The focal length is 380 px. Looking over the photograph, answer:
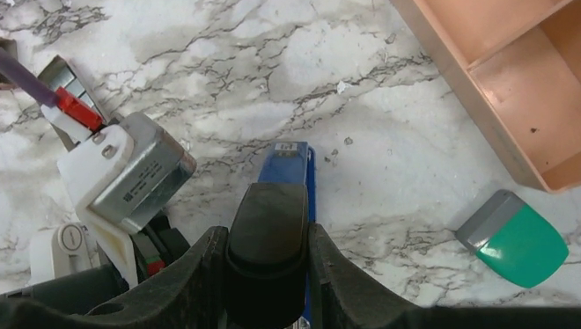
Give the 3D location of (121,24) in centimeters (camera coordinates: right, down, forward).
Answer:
(-13.0, -10.7, 29.3)

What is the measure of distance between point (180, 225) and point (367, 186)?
0.476 ft

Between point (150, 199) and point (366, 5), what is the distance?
191mm

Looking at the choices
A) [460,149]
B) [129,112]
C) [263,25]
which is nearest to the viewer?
[460,149]

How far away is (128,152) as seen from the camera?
147 mm

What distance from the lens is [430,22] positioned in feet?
0.701

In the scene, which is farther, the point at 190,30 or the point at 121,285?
the point at 190,30

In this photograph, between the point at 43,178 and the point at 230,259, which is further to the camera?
the point at 43,178

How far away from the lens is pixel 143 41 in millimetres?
290

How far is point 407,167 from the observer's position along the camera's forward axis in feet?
0.849

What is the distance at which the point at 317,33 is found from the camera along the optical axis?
26.6 centimetres

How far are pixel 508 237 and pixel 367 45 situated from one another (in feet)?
0.493

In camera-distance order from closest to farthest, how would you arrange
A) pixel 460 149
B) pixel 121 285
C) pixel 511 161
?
1. pixel 121 285
2. pixel 511 161
3. pixel 460 149

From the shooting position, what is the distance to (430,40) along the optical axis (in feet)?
0.756

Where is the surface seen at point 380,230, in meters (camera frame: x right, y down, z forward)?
(0.062, 0.046, 0.264)

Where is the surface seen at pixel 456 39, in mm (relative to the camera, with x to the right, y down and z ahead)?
(93, -70, 220)

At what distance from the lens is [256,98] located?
27.6 cm

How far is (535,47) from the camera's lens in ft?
0.786

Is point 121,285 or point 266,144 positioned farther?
point 266,144

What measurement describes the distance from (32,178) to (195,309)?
11.82 inches

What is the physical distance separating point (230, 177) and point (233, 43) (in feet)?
0.316

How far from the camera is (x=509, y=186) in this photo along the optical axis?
0.813 feet

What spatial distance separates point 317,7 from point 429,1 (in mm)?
76
